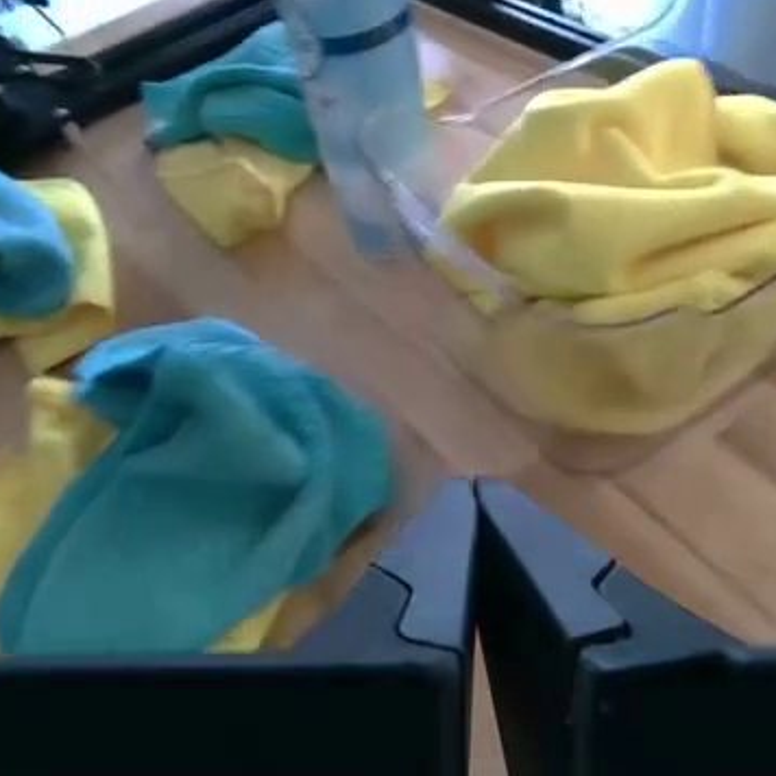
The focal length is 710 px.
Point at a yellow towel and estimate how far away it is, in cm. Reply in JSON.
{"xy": [639, 205], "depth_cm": 26.0}
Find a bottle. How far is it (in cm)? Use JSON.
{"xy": [352, 38], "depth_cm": 31.1}
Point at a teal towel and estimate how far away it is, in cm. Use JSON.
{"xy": [212, 511], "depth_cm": 25.3}
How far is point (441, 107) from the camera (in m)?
0.506
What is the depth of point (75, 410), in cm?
30.3
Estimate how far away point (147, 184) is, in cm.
50.4
